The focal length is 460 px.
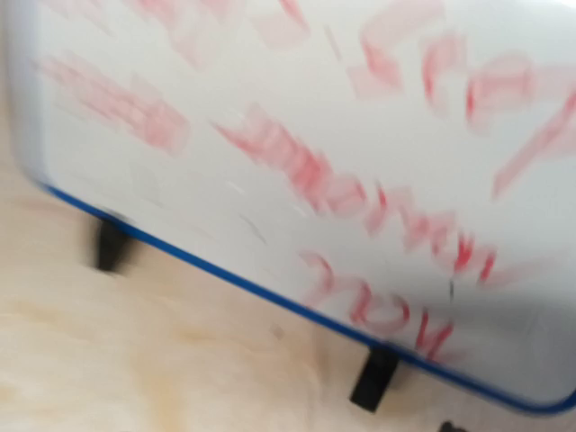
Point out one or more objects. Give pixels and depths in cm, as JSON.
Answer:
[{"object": "whiteboard", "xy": [271, 117], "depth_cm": 16.0}]

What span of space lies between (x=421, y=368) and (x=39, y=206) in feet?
0.748

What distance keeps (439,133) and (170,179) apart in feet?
0.369

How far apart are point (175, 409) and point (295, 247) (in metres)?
0.102

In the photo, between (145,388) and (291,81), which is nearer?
(291,81)

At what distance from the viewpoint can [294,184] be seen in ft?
0.558

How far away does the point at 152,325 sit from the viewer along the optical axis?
224mm

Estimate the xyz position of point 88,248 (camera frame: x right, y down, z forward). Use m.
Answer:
(-0.108, 0.018, 0.242)

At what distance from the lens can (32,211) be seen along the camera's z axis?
0.832 ft

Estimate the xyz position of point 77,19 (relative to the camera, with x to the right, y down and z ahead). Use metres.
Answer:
(-0.085, -0.082, 0.172)

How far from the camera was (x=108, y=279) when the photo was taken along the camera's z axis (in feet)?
0.770

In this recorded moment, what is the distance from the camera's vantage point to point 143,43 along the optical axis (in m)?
0.166

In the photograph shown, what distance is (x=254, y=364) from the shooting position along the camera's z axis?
0.212 meters

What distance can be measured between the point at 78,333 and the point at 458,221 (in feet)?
0.637

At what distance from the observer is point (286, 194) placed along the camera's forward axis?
0.570 ft

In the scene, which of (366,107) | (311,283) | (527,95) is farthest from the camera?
(311,283)

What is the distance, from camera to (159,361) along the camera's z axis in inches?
8.58

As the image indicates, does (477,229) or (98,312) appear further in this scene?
(98,312)
